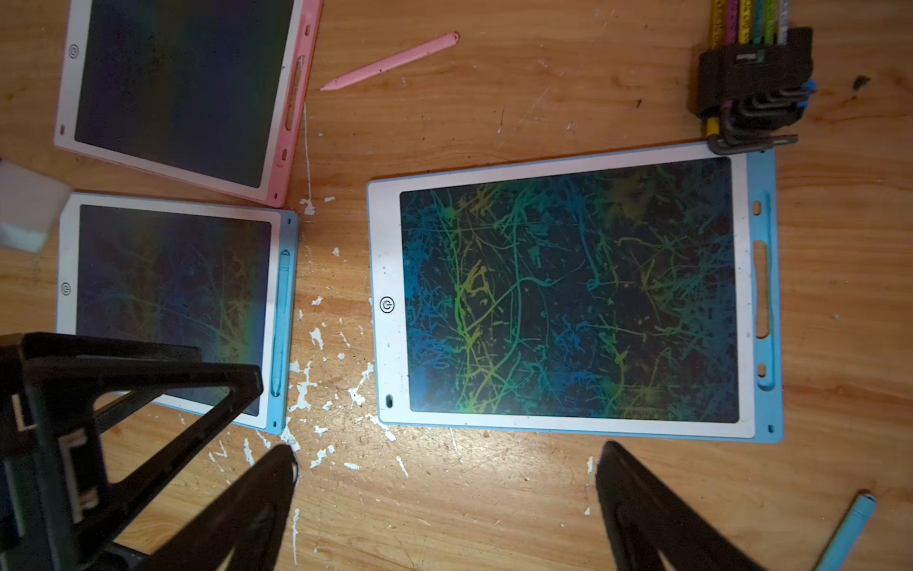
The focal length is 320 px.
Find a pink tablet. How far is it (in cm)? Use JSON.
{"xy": [181, 89], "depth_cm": 30.8}
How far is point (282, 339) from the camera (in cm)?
28.9
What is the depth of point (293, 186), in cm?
28.8
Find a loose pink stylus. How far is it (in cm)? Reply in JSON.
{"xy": [391, 63], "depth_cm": 26.2}
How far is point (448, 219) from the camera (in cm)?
25.3
